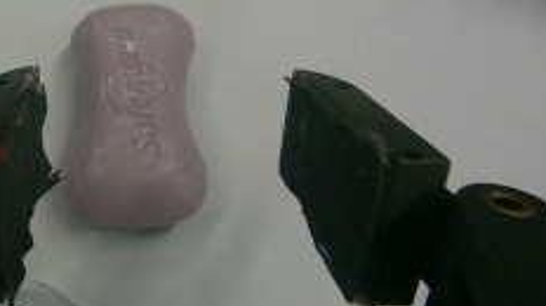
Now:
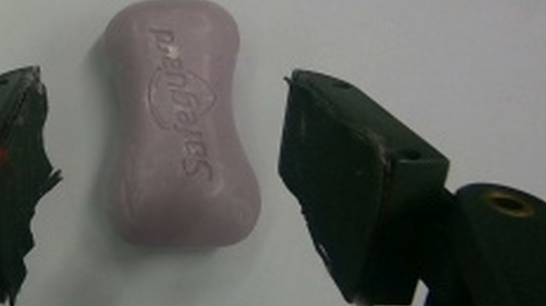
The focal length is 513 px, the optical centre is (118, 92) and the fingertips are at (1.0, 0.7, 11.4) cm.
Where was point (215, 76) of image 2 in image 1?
[168, 68]
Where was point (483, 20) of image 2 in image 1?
[421, 32]
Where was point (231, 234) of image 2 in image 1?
[179, 210]
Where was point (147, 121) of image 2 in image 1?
[102, 105]
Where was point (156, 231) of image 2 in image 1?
[107, 206]
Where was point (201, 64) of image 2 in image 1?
[155, 58]
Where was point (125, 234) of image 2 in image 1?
[79, 208]
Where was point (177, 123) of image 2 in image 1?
[130, 107]
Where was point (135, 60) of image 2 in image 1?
[96, 53]
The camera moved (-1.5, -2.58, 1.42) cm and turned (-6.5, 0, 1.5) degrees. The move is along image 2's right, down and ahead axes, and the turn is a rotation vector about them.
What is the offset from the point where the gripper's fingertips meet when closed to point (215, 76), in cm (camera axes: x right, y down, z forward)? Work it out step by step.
Same point in image 1: (168, 68)
Lens distortion: small
Corrected for the turn = (168, 68) rotated by (6.5, 0, -1.5) degrees = (167, 8)
Shift in y = 8 - 76 = -68 px
Pixels from centre = 8 - 92 = -84 px
Depth = (focal length * move down - pixels from centre * move ahead) / shift = (513 * (-2.58) - (-84) * 1.42) / (-68) = (-1323.54 - (-119.28)) / (-68) = -1204.26 / (-68) = 17.7 cm
Right of the camera = (x - centre x) * depth / focal length = (215 - 118) * 17.7 / 513 = 3.3 cm
Down from the camera = (y - centre y) * depth / focal length = (76 - 92) * 17.7 / 513 = -0.6 cm
From the fingertips = (right, down, depth) - fingertips = (3.3, -0.6, 17.7) - (1.0, 0.7, 11.4) = (2.3, -1.3, 6.3) cm
Between the fingers? no
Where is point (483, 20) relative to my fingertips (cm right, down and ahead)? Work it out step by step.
Same point in image 1: (421, 32)
Lens distortion: small
Corrected for the turn = (421, 32) rotated by (6.5, 0, -1.5) degrees = (425, -36)
Shift in x = 425 - 483 = -58 px
Pixels from centre = 425 - 118 = 307 px
Depth = (focal length * move right - pixels from centre * move ahead) / shift = (513 * (-1.5) - 307 * 1.42) / (-58) = (-769.5 - 435.94) / (-58) = -1205.44 / (-58) = 20.8 cm
Right of the camera: about 15.0 cm
Down from the camera: about -3.0 cm
From the fingertips = (right, down, depth) - fingertips = (15.0, -3.0, 20.8) - (1.0, 0.7, 11.4) = (14.0, -3.7, 9.4) cm
Between the fingers? no
